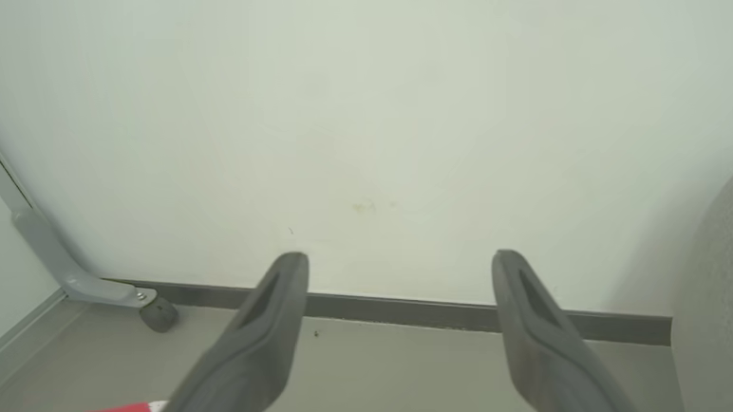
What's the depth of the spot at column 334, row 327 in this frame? 74 centimetres
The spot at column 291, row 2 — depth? 51 centimetres
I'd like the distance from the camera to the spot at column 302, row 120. 58 centimetres
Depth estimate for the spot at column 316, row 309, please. 76 centimetres
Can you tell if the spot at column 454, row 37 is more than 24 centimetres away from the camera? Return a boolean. true
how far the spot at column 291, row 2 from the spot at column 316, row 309 44 centimetres
